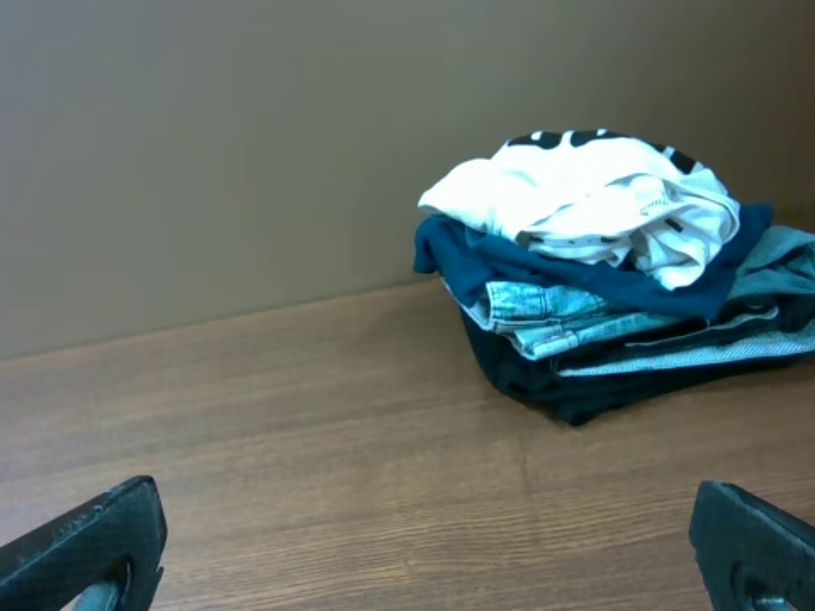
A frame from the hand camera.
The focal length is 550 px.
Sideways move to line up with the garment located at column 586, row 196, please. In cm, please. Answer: Right: 10.6 cm
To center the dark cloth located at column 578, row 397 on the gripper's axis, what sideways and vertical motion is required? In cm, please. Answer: Right: 9.5 cm, then down: 14.9 cm
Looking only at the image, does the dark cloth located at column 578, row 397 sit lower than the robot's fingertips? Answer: No
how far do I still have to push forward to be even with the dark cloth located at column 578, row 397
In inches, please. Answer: Approx. 9.9 in
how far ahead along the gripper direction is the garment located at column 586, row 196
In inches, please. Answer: Approx. 13.0 in
